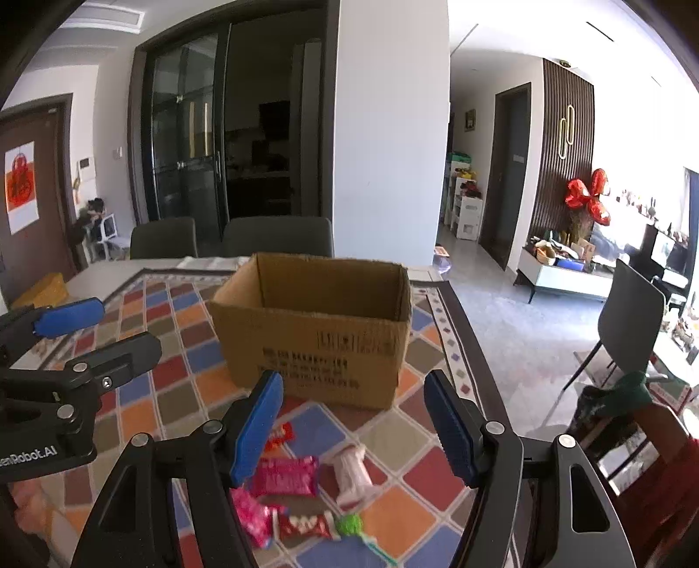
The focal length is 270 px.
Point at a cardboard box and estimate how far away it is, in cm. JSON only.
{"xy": [323, 322], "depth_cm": 26.6}
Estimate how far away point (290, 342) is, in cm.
28.8
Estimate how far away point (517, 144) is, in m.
2.278
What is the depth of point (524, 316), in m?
1.855
